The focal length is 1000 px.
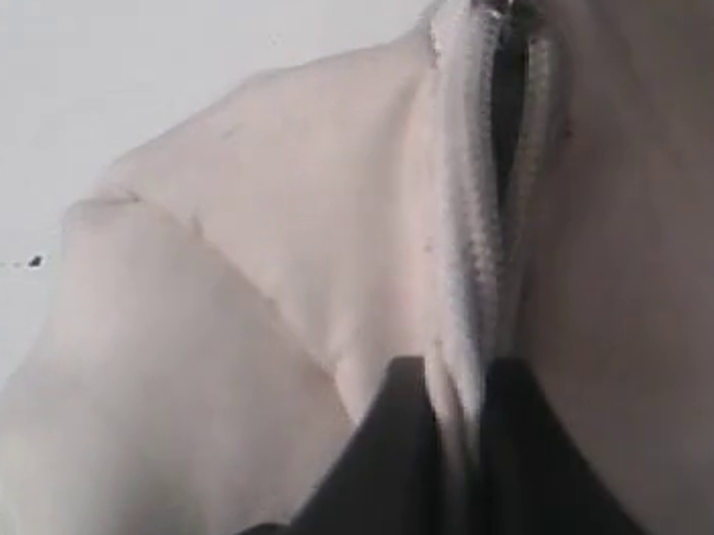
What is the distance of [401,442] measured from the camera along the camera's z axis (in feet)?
0.316

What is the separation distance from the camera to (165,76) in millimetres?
424

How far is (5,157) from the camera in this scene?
412mm

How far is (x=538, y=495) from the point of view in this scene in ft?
0.285

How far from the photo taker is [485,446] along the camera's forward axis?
0.097 metres

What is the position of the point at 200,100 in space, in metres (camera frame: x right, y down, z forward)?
(-0.064, -0.069, 0.415)

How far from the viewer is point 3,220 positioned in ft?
1.304

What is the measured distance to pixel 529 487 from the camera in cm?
8.8

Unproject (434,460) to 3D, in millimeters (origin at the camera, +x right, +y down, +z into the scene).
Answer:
(7, 18, 97)

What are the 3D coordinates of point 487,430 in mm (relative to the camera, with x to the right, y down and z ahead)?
(13, 16, 99)

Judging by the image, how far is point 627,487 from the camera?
218 mm

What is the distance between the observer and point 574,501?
0.086 m
